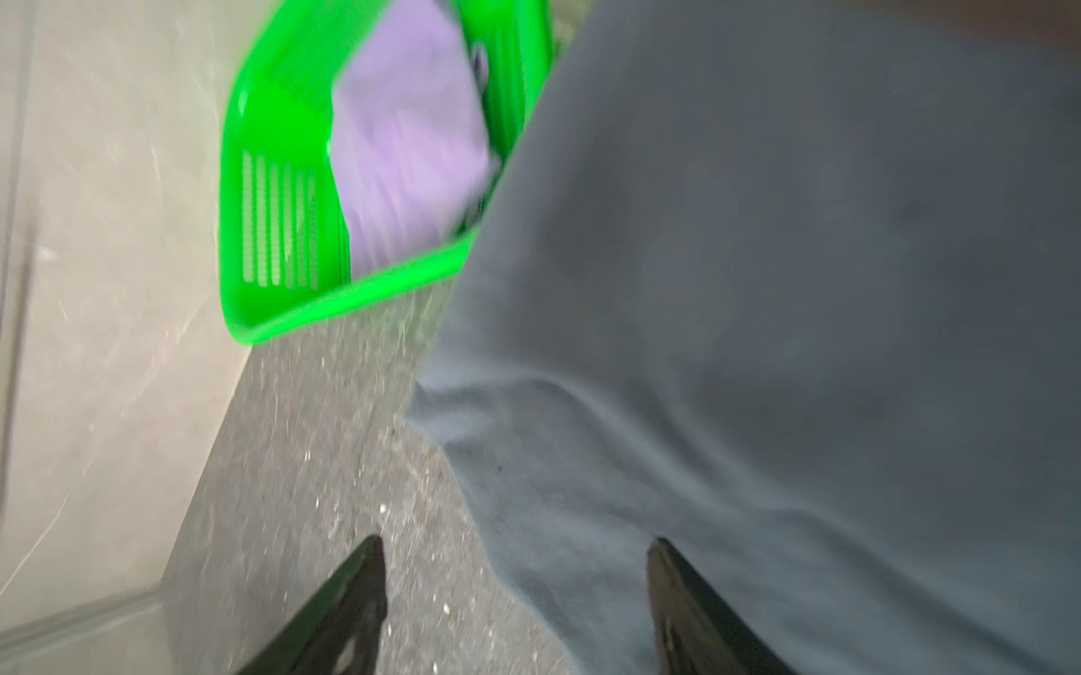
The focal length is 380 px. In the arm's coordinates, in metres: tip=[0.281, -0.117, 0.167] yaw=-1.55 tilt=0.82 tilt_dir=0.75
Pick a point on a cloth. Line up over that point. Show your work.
Cloth: pixel (414, 162)
Going straight down, the gripper lands at: (669, 455)
Gap right in the picture ≈ -0.168 m
Gap up in the picture ≈ 0.199 m
Picture right, in the arm's axes = (cos(yaw), sin(yaw)) = (cos(-1.55), sin(-1.55)) = (0.021, -1.000)
Picture up, in the arm's axes = (-sin(yaw), cos(yaw)) = (1.000, 0.021)
Move = gap right × picture right + gap up × picture up = -0.168 × (0.021, -1.000) + 0.199 × (1.000, 0.021) = (0.195, 0.172) m
Goal = tip + move = (0.281, -0.117) + (0.195, 0.172) = (0.476, 0.055) m
Length of the move = √(0.195² + 0.172²) = 0.260 m
Already lined up (within 0.02 m)? 0.260 ≥ 0.02, so no
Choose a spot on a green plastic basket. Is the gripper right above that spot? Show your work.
Green plastic basket: pixel (283, 237)
Going straight down, the gripper lands at: (669, 455)
Gap right in the picture ≈ -0.377 m
Gap up in the picture ≈ 0.186 m
Picture right, in the arm's axes = (cos(yaw), sin(yaw)) = (cos(-1.55), sin(-1.55)) = (0.021, -1.000)
Picture up, in the arm's axes = (-sin(yaw), cos(yaw)) = (1.000, 0.021)
Move = gap right × picture right + gap up × picture up = -0.377 × (0.021, -1.000) + 0.186 × (1.000, 0.021) = (0.178, 0.381) m
Goal = tip + move = (0.281, -0.117) + (0.178, 0.381) = (0.459, 0.264) m
Length of the move = √(0.178² + 0.381²) = 0.421 m
Lined up (within 0.02 m)? 0.421 ≥ 0.02, so no
